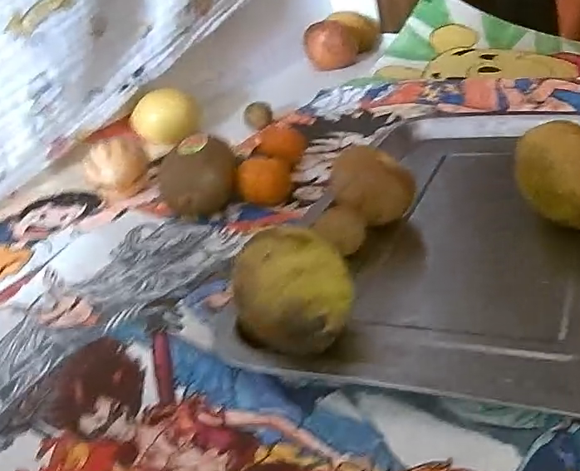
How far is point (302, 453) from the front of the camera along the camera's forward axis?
220 mm

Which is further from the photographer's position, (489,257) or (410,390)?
(489,257)

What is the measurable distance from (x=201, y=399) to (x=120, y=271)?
138 mm

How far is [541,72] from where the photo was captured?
1.946ft

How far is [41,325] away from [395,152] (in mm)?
269

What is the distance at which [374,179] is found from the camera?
343mm

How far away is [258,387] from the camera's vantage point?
258 millimetres

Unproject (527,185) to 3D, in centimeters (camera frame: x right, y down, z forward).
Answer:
(12.5, -3.0, 31.6)

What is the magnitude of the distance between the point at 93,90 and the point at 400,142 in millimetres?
276

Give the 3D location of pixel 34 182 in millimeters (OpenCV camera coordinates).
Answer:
(-226, -55, 525)

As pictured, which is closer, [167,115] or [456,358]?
[456,358]

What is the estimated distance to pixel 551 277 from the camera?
281 millimetres

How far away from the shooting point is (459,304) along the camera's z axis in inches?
11.01

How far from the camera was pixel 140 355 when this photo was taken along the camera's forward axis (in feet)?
0.920

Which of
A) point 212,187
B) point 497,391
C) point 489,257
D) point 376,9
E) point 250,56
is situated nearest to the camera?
point 497,391

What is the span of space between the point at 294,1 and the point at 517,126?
16.21 inches

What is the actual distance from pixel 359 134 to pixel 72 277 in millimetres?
258

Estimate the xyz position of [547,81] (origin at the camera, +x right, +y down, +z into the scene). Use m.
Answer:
(0.207, -0.134, 0.472)

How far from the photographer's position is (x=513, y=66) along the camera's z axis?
2.027ft

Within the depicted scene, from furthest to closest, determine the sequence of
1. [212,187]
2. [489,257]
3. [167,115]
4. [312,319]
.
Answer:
[167,115] > [212,187] > [489,257] > [312,319]

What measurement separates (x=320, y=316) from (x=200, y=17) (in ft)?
1.515

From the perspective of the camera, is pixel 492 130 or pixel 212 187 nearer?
pixel 212 187

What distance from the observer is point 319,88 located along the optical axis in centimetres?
65.9
